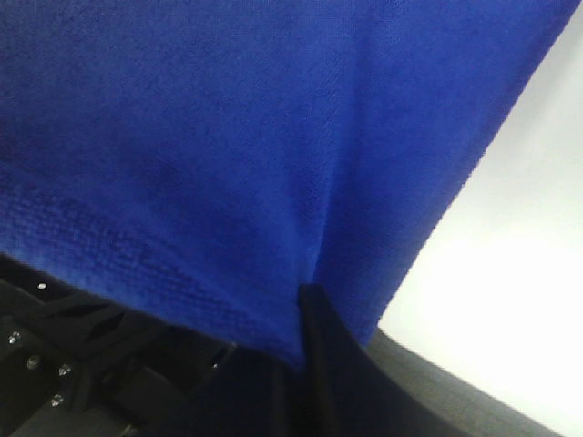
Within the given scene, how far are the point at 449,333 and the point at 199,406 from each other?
0.26 m

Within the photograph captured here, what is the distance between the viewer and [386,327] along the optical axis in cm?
30.8

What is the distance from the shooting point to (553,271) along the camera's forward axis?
0.858 ft

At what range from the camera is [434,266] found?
0.926ft

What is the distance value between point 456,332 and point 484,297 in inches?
1.22

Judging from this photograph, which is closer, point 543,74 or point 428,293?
point 543,74

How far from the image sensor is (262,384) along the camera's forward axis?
0.07 metres

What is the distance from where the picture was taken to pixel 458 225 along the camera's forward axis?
26.9 centimetres

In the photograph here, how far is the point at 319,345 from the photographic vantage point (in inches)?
3.43

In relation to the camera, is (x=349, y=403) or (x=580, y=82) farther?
(x=580, y=82)

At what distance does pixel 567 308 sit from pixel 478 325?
0.05 metres

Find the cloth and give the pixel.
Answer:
(255, 137)

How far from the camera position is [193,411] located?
0.07 meters

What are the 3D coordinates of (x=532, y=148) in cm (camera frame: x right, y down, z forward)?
(12.8, -2.9, 24.4)

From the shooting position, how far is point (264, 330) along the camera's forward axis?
0.09 meters

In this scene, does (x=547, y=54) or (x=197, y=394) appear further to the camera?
(x=547, y=54)

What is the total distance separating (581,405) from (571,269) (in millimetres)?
94

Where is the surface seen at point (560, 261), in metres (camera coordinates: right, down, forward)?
(0.151, 0.033, 0.258)
